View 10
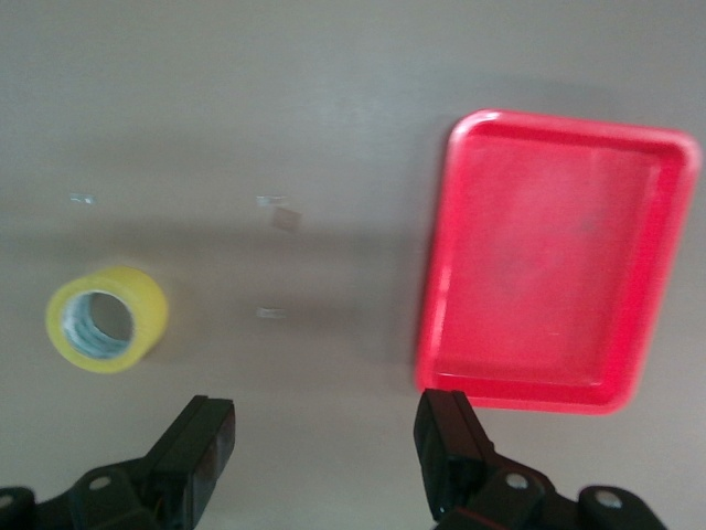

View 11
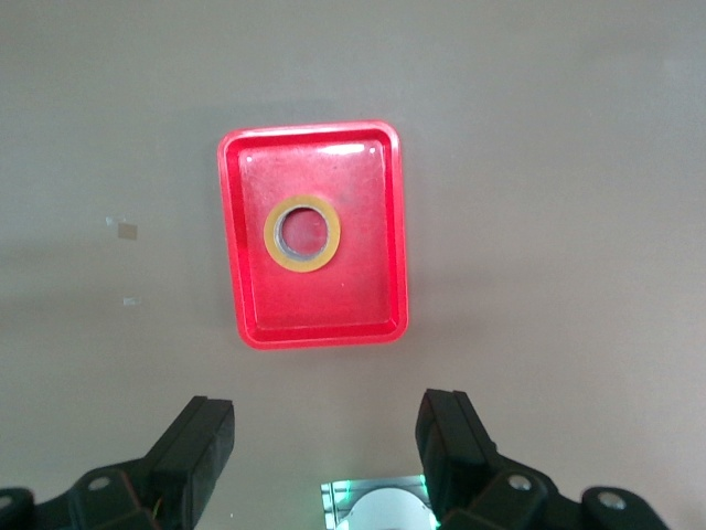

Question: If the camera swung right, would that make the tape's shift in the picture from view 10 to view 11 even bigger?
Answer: no

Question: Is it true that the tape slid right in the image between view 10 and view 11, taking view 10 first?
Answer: yes

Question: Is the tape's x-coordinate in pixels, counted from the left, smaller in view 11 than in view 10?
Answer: no

